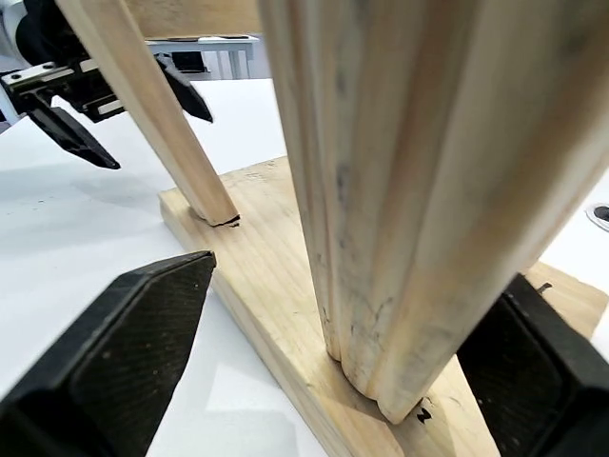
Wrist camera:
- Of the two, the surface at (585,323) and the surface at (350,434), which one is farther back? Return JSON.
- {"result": "surface at (585,323)"}
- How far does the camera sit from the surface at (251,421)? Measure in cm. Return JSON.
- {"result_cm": 11.8}
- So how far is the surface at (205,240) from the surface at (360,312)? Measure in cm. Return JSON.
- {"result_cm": 13.3}
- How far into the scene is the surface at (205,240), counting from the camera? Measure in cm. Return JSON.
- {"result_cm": 17.4}
